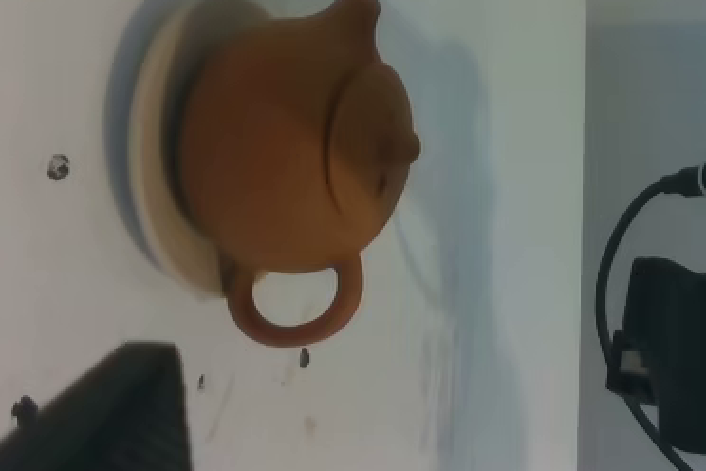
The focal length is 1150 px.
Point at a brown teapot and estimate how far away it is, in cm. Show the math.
Pixel: (295, 149)
Edge pixels: (259, 27), (346, 324)
Span in the image = sqrt((346 - 259)^2 + (324 - 27)^2) = 309 px
Actual span: about 10.4 cm
Depth = focal length * actual span / span in the image = 1150 * 10.4 / 309 = 38.7 cm
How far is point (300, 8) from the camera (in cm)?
46.4
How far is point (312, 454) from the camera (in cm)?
46.6
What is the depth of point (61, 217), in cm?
34.5
